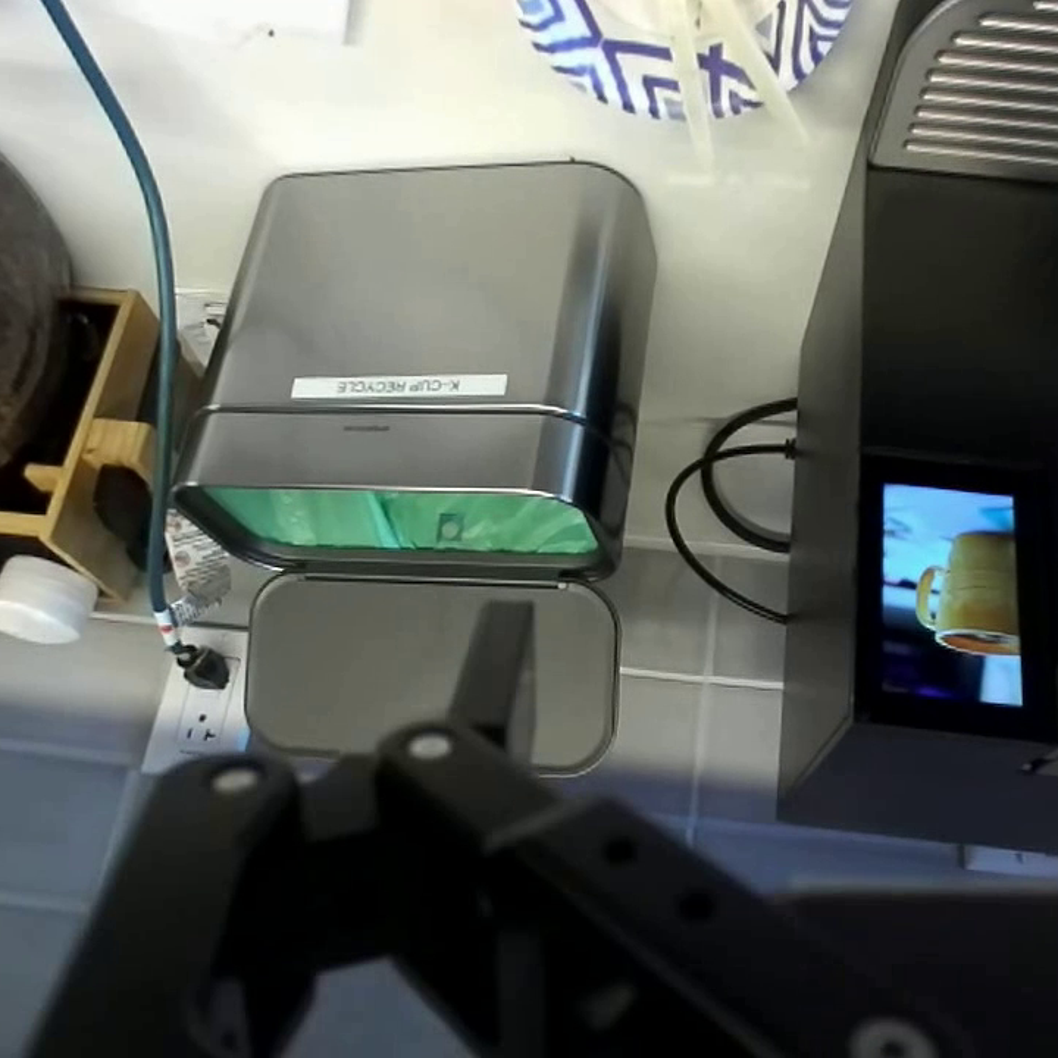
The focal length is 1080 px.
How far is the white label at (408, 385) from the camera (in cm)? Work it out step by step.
Real size ≈ 11.7 cm
Edge pixels: (292, 388), (506, 384)
Apparent size = sqrt((506 - 292)^2 + (388 - 384)^2) = 214 px
Depth = focal length * real size / apparent size = 1080 * 11.7 / 214 = 59.0 cm
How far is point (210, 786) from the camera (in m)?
0.105
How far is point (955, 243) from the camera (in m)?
0.529
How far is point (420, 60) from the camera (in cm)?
57.5
